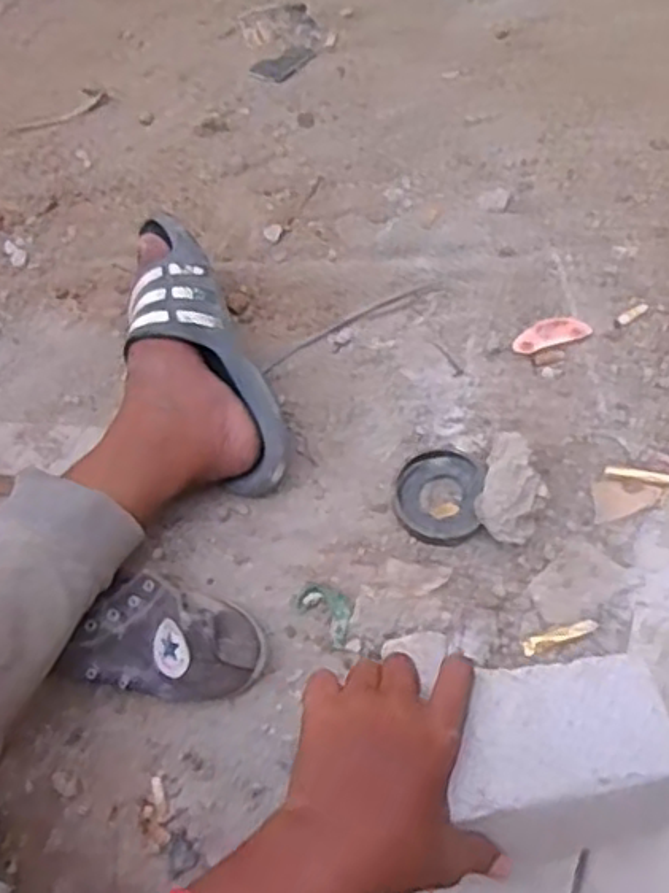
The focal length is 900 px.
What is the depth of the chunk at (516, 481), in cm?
73.9
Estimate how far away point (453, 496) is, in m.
0.762
